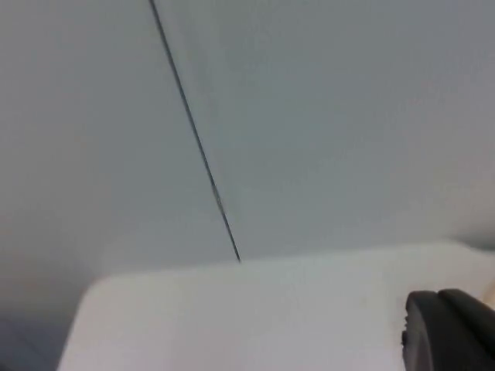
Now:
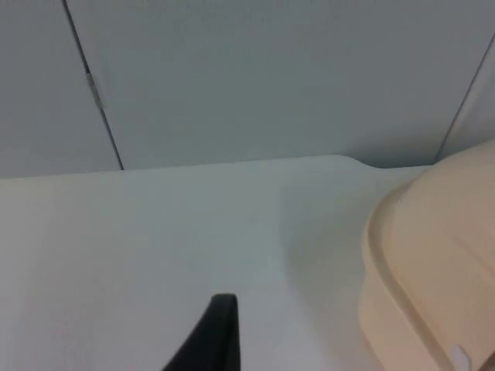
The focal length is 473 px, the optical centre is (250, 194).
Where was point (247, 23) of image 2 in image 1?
[344, 146]
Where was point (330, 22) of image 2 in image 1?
[421, 138]
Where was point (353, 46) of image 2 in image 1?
[446, 156]
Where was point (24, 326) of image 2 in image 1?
out of view
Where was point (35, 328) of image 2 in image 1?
out of view
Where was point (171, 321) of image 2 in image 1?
out of view
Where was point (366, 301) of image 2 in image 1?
out of view
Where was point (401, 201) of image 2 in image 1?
out of view
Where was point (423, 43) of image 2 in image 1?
out of view
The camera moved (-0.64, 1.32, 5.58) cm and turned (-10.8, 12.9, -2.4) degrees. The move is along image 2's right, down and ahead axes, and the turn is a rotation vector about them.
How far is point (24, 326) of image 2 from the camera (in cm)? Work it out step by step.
In image 1: out of view, so can't triangulate
Depth by eye: about 45.0 cm
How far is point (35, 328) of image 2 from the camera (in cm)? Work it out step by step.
In image 1: out of view, so can't triangulate
Depth by eye: about 44.9 cm
